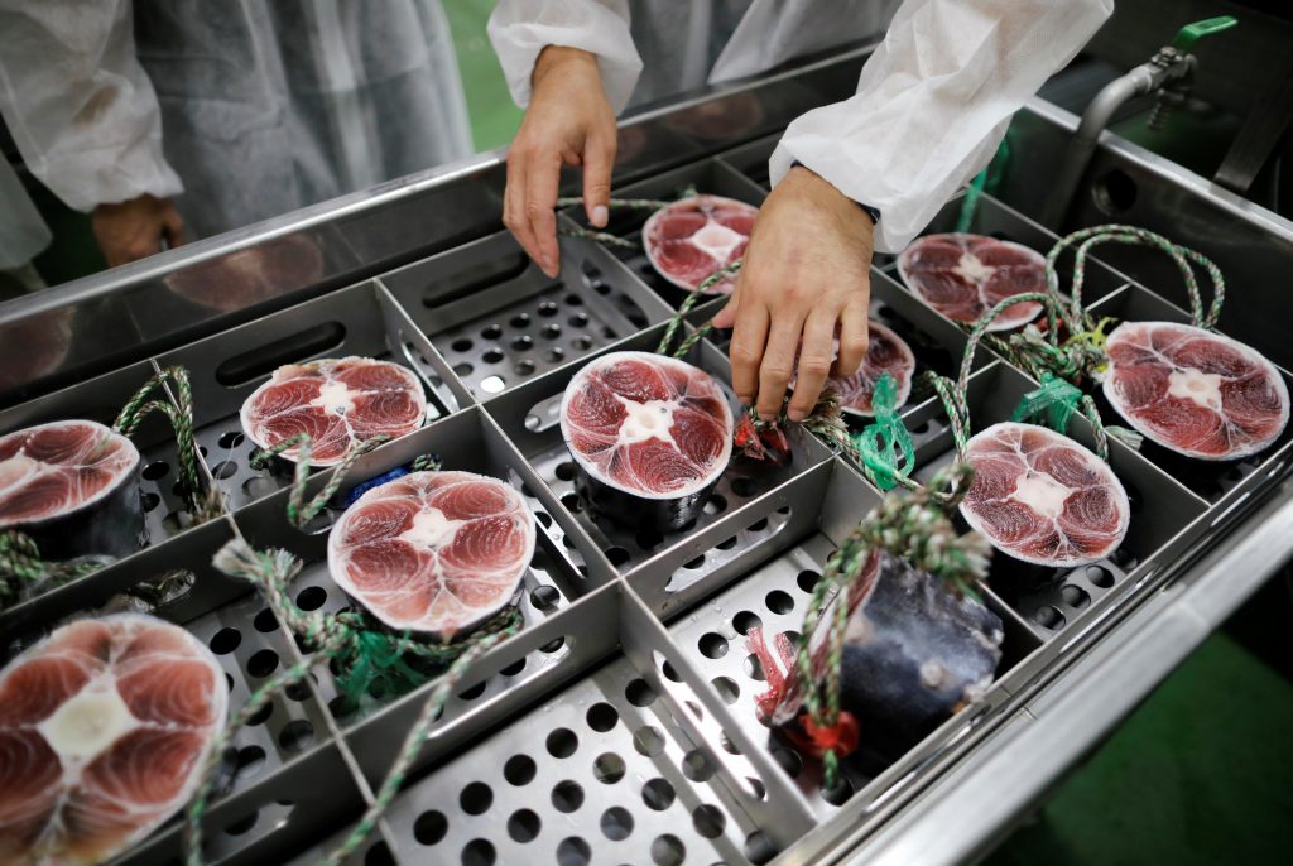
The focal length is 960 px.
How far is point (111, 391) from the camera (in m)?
0.719
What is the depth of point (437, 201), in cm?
83.5
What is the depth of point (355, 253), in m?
0.816
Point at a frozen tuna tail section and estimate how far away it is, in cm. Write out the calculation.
Location: (902, 655)
Opposite edges: (774, 722), (984, 606)
Apparent size = √((984 - 774)² + (722 - 606)²) = 240 px
Actual size ≈ 14.0 cm
Depth = focal length × actual size / apparent size = 960 × 14.0 / 240 = 56.0 cm
